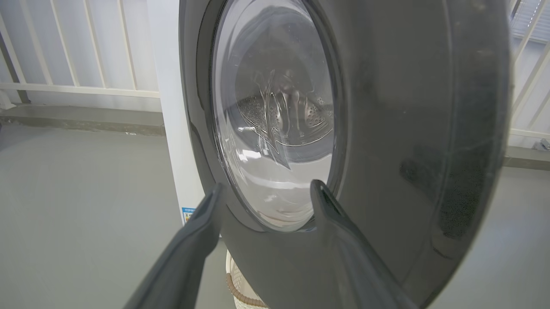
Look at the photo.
true distance the spot at x=137, y=179 to the spot at x=93, y=220 = 23.3 centimetres
more distant of the spot at x=93, y=220 / the spot at x=181, y=189 = The spot at x=93, y=220
nearer of the spot at x=137, y=179 and the spot at x=190, y=179 = The spot at x=190, y=179
the spot at x=137, y=241 depth value = 61.6 centimetres
d(the spot at x=503, y=275, the spot at x=81, y=253) = 123.5 centimetres
the spot at x=503, y=275 range from camera = 59.8 centimetres
the spot at x=81, y=253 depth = 56.4 centimetres
